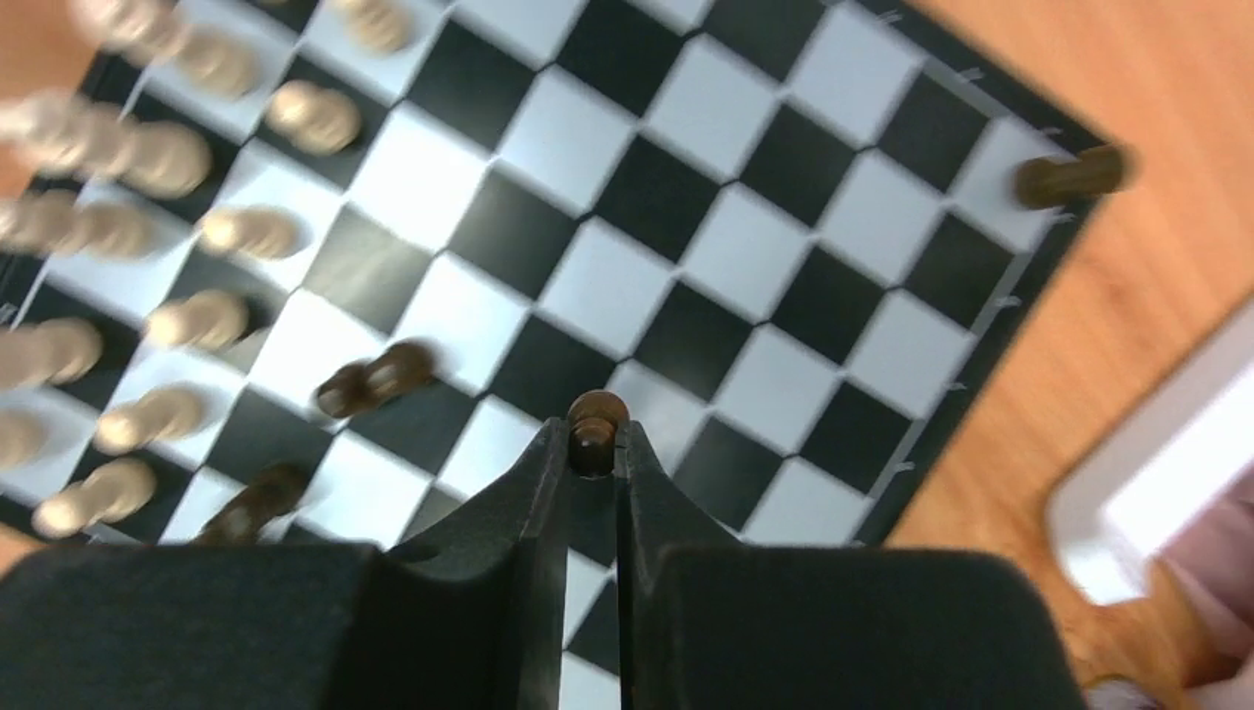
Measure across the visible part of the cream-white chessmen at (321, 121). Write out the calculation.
Physical size ~ 2.6 cm
Opposite edges: (270, 104), (358, 134)
Size in the image = sqrt((358 - 270)**2 + (134 - 104)**2) = 93 px
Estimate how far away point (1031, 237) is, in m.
0.204
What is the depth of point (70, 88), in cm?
19.3
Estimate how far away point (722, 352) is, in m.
0.201
